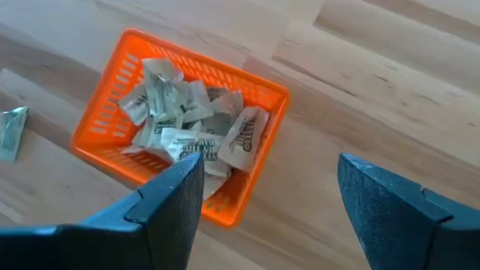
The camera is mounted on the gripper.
Would a 0.1 m forward shift leave the gripper's fingertips short of the thin packet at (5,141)? Answer yes or no.
yes

In the camera image, which side of the thin packet is the hand on: right or left?
right

Does shifting the orange bin at (105,132) leftward increase its distance from the gripper? Answer yes or no.
yes

Would 0.33 m of travel straight ahead put the fingertips further forward than the orange bin at (105,132)? Answer yes or no.
yes

